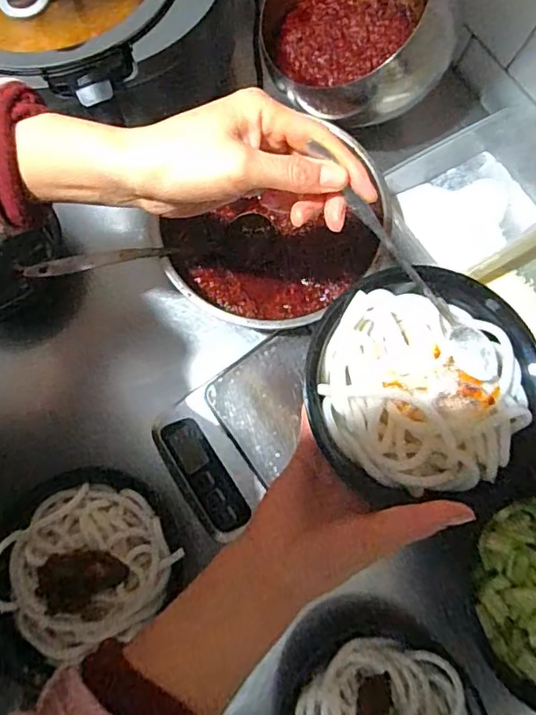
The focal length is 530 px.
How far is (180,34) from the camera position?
0.47 meters

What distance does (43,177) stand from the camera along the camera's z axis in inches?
11.94

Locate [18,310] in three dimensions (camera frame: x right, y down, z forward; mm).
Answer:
(-288, -62, 611)

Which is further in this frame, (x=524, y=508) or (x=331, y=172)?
(x=524, y=508)

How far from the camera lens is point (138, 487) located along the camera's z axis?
20.63 inches

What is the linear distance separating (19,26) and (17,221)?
260mm

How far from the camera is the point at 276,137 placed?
287mm

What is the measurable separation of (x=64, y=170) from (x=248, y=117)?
0.11 m

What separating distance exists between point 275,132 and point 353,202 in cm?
6.3

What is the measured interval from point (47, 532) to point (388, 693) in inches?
12.57

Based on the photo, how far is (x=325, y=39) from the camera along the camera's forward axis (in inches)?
21.94

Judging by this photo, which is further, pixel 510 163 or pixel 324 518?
pixel 510 163

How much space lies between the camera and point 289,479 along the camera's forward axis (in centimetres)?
39.5

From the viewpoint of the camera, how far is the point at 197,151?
0.887 feet

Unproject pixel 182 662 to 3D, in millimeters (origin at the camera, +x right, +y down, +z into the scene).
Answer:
(-51, 172, 357)

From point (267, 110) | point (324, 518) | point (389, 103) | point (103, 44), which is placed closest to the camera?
point (267, 110)

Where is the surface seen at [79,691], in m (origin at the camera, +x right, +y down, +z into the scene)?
(-0.105, 0.178, 0.339)

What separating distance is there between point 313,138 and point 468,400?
0.21 meters

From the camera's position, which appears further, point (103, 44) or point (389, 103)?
point (389, 103)

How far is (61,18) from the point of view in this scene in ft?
1.49

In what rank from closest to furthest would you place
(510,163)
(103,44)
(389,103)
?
(103,44)
(389,103)
(510,163)

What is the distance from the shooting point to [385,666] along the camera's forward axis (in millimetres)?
505

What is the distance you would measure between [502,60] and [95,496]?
0.66 m
